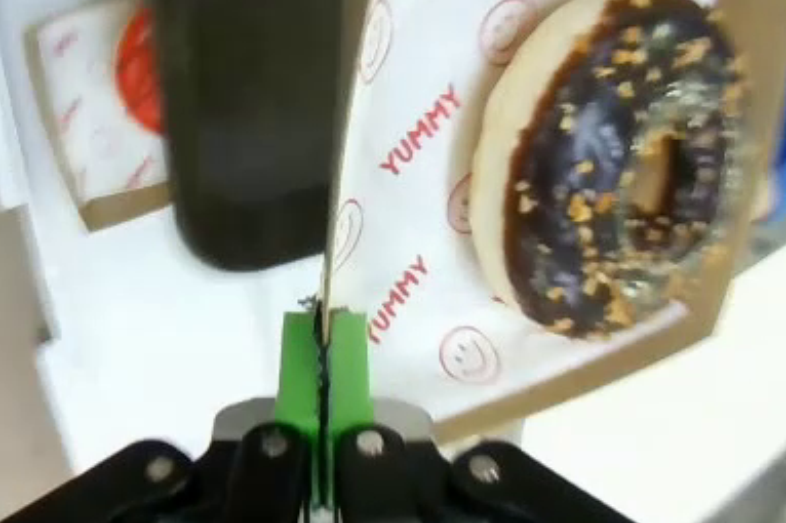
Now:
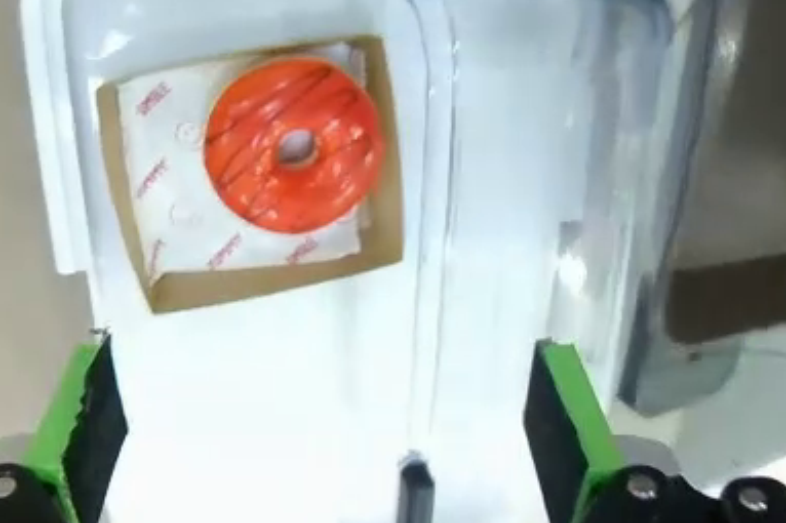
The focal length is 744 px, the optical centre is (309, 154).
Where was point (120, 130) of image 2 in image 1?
[42, 72]
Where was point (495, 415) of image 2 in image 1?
hidden
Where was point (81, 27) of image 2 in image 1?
out of view
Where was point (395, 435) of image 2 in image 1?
hidden
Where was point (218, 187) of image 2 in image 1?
[132, 111]
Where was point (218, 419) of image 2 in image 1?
[156, 332]
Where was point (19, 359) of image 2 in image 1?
out of view
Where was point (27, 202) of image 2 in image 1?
out of view
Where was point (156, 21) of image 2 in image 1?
out of view
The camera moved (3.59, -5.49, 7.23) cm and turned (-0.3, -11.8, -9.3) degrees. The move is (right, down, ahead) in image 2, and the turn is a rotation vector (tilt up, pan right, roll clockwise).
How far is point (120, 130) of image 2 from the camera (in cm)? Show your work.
In image 1: (42, 72)
Lens distortion: too large to triangulate
Depth by eye ≈ 36.2 cm
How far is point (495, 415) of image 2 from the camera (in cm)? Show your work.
In image 1: hidden, so can't triangulate
Depth by eye ≈ 49.7 cm
